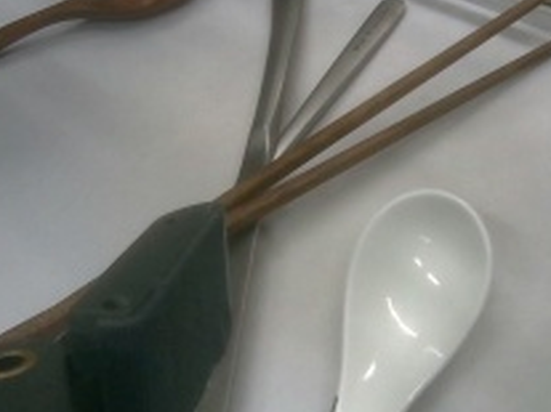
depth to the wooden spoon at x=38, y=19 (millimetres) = 295
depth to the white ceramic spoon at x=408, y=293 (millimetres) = 170
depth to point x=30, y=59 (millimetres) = 296
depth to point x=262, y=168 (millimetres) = 216
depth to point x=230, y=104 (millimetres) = 248
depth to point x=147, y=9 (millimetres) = 284
